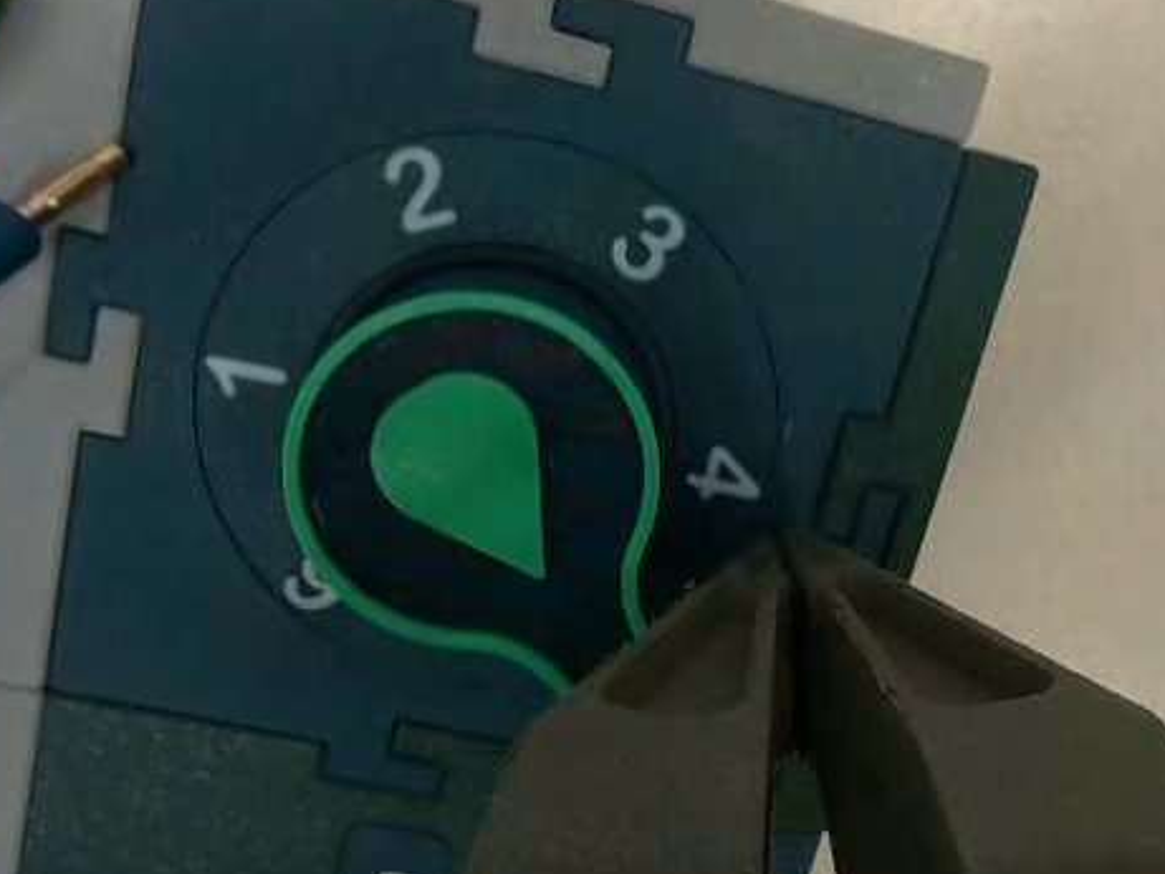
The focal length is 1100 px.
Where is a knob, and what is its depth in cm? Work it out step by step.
Position in the image: (466, 466)
Opposite edges: (283, 448), (659, 491)
Size in the image = √((659 - 283)² + (491 - 448)²) = 378 px
Actual size ≈ 4.1 cm
Depth = focal length × actual size / size in the image = 1100 × 4.1 / 378 = 11.9 cm
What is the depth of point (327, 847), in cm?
15.5
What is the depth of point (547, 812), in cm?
7.3
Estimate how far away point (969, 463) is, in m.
0.24
